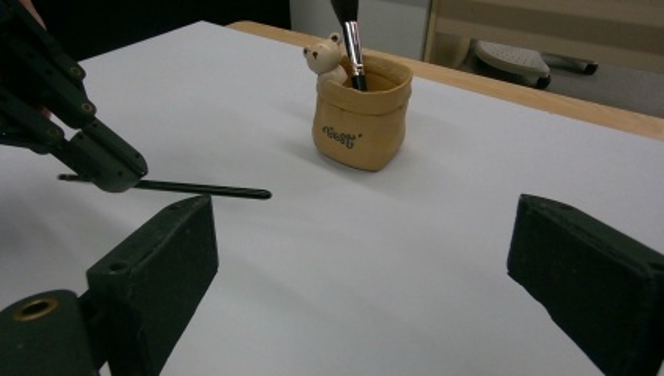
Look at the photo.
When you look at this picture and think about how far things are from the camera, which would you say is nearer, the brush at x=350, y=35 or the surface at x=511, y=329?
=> the surface at x=511, y=329
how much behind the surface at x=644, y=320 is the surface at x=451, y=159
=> around 25.3 centimeters
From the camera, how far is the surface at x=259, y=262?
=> around 23.4 centimeters
